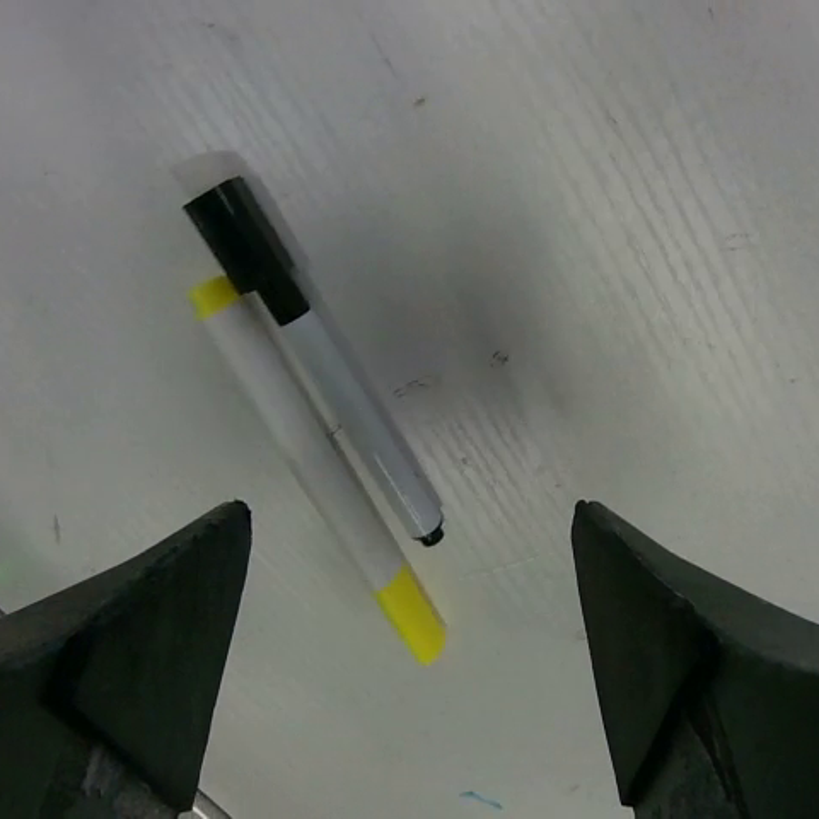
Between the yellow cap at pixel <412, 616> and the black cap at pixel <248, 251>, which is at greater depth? The farther one is the yellow cap.
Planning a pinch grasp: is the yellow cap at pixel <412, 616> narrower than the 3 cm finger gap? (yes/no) Yes
